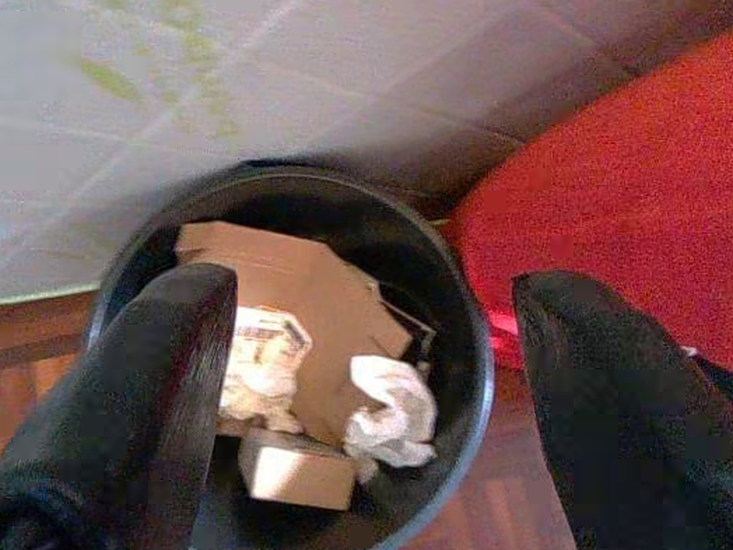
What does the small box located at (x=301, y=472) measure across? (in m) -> 0.059 m
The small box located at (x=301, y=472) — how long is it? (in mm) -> 103 mm.
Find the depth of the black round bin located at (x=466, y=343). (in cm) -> The camera is 43.2 cm from the black round bin located at (x=466, y=343).
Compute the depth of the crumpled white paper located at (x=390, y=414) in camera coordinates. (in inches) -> 17.7 in from the camera.
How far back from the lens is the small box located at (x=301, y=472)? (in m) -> Roughly 0.457 m from the viewpoint.
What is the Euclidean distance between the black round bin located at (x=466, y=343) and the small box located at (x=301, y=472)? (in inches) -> About 6.7 in, straight-line.
